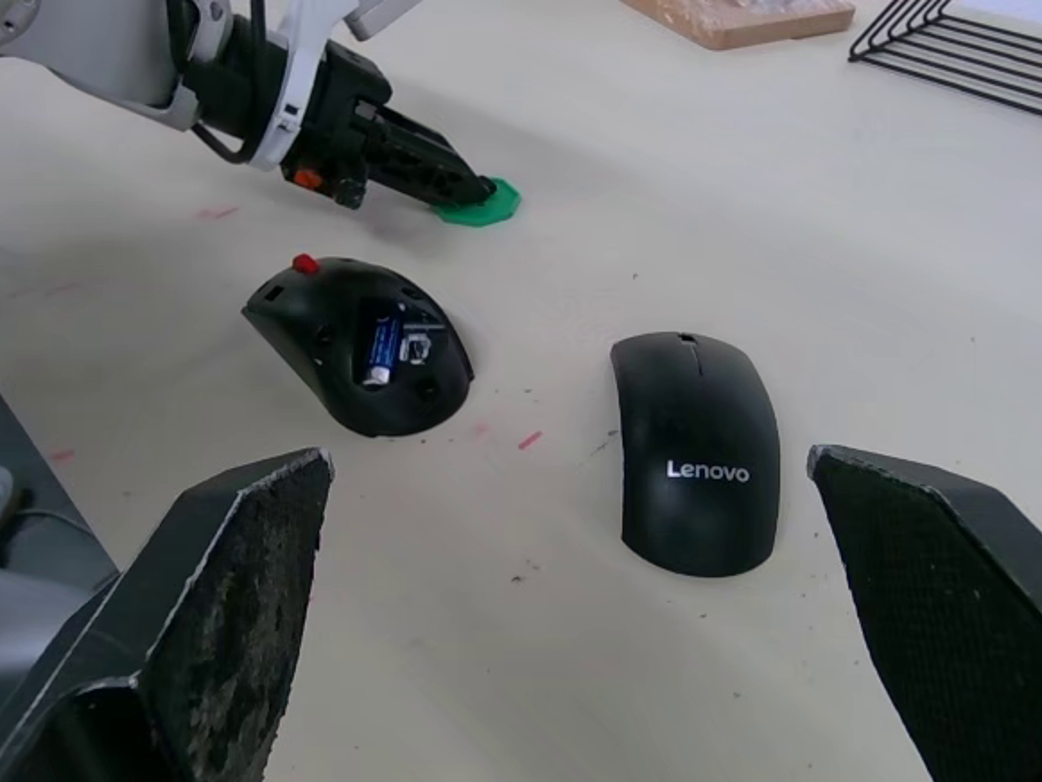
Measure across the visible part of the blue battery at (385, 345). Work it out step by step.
Physical size ≈ 2.9 cm
Edge pixels: (376, 387), (392, 315)
Apparent size = √((392 - 376)² + (387 - 315)²) = 74 px
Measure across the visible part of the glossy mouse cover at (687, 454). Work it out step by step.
Physical size ≈ 5.3 cm
Edge pixels: (625, 459), (779, 449)
Apparent size = √((779 - 625)² + (459 - 449)²) = 154 px
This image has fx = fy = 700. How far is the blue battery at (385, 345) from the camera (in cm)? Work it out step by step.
Distance = focal length × physical size / apparent size = 700 × 2.9 / 74 = 27.4 cm
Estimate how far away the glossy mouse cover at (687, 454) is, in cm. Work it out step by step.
Distance = focal length × physical size / apparent size = 700 × 5.3 / 154 = 24.1 cm
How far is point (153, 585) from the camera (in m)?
0.062
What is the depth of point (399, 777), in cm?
18.6
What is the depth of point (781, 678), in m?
0.203
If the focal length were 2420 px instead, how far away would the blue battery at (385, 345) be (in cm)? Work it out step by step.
Distance = focal length × physical size / apparent size = 2420 × 2.9 / 74 = 94.8 cm
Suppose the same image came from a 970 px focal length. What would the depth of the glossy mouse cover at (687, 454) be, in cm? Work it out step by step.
Distance = focal length × physical size / apparent size = 970 × 5.3 / 154 = 33.4 cm
